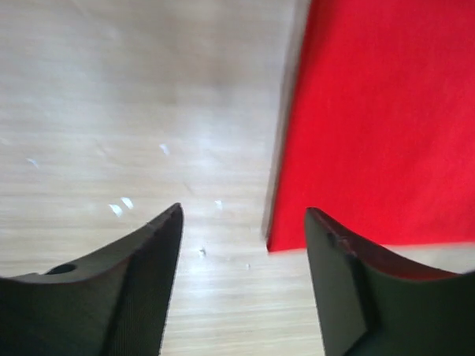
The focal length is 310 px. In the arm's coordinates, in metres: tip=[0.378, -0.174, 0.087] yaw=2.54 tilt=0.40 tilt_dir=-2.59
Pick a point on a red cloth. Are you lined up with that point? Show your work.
Red cloth: pixel (395, 143)
Going straight down, the gripper lands at: (228, 149)
Offset right in the picture ~ 0.122 m
Offset up in the picture ~ -0.003 m
Picture right, in the arm's axes = (cos(yaw), sin(yaw)) = (cos(2.54), sin(2.54)) = (-0.824, 0.566)
Picture up, in the arm's axes = (-sin(yaw), cos(yaw)) = (-0.566, -0.824)
Move = offset right * picture right + offset up * picture up = 0.122 * (-0.824, 0.566) + (-0.003) * (-0.566, -0.824) = (-0.099, 0.072) m
New position = tip + move = (0.378, -0.174) + (-0.099, 0.072) = (0.279, -0.102) m
Length of the move = sqrt((-0.099)**2 + 0.072**2) = 0.122 m
Lined up (within 0.02 m)? 0.122 >= 0.02, so no
